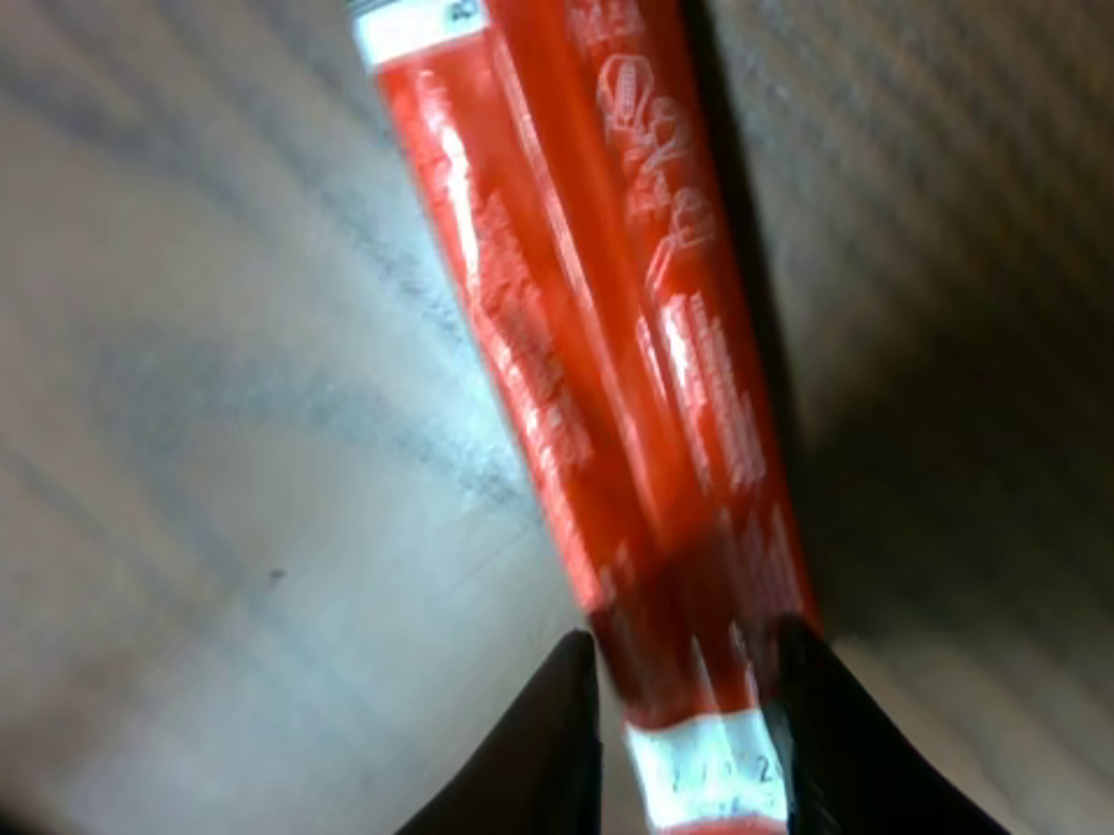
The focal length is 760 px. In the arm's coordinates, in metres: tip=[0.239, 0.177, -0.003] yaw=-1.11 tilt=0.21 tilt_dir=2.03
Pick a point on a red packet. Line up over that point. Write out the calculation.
Red packet: pixel (539, 89)
Spot straight below the gripper: (666, 690)
Gap right in the image: about -0.015 m
Gap up in the image: about 0.070 m
Image right, in the arm's axes = (cos(yaw), sin(yaw)) = (cos(-1.11), sin(-1.11)) = (0.445, -0.896)
Image up, in the arm's axes = (-sin(yaw), cos(yaw)) = (0.896, 0.445)
Move = gap right * image right + gap up * image up = -0.015 * (0.445, -0.896) + 0.070 * (0.896, 0.445) = (0.056, 0.045) m
Goal = tip + move = (0.239, 0.177) + (0.056, 0.045) = (0.295, 0.222) m
Length of the move = sqrt(0.056^2 + 0.045^2) = 0.072 m
Lined up already (within 0.02 m)? 0.072 >= 0.02, so no
